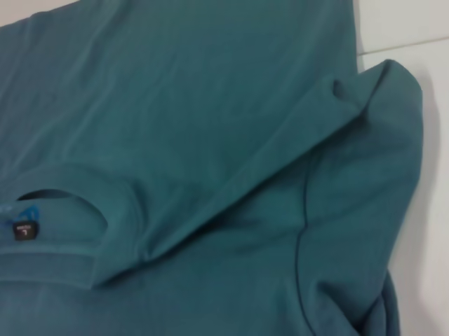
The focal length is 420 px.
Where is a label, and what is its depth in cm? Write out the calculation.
Location: (24, 229)
Edge pixels: (25, 220), (25, 240)
Size in the image = 240 − 220 = 20 px
True size ≈ 1.5 cm
Depth = focal length × true size / size in the image = 420 × 1.5 / 20 = 31.5 cm
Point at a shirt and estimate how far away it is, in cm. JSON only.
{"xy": [211, 92], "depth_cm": 32.9}
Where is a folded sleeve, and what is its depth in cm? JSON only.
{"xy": [379, 119], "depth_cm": 25.7}
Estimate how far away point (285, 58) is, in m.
0.322
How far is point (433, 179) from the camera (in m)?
0.233
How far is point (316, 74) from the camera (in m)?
0.302
